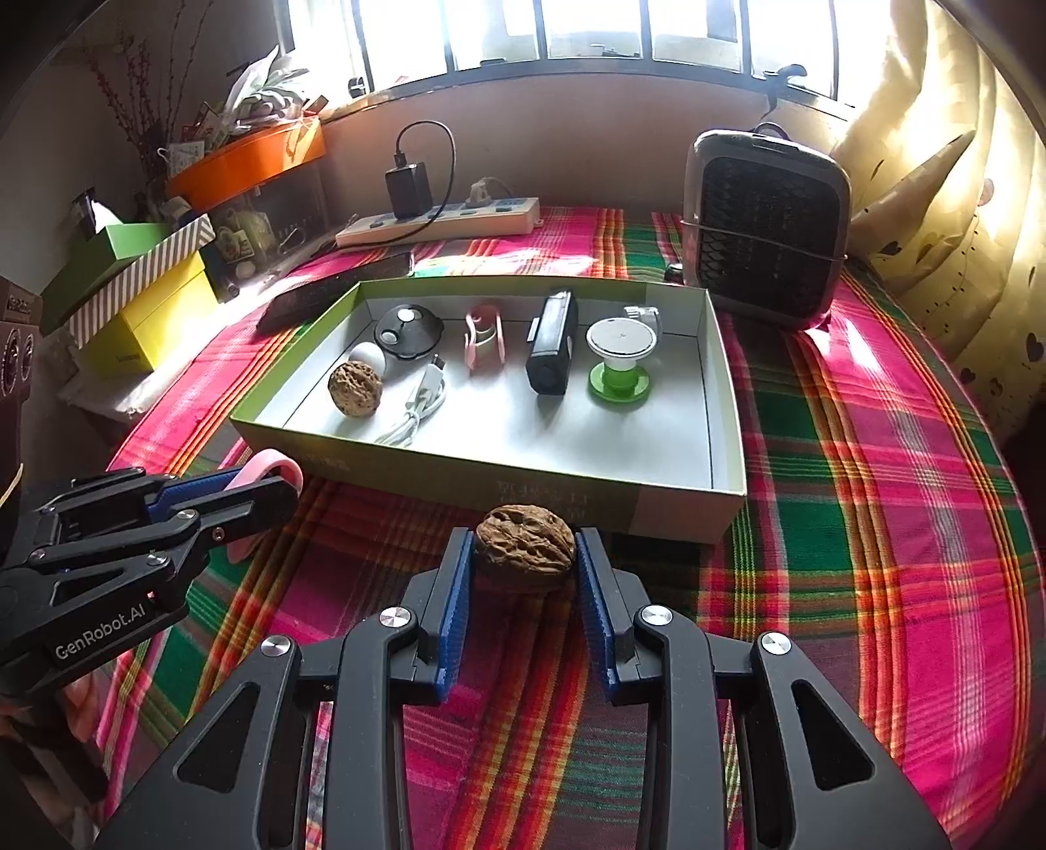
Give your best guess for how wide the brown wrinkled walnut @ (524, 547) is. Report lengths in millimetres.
27mm.
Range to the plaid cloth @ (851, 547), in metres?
0.129m.
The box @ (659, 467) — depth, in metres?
0.171m.
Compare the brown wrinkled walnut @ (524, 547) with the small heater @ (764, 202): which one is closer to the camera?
The brown wrinkled walnut.
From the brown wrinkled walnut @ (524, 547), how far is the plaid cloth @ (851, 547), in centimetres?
14.9cm.
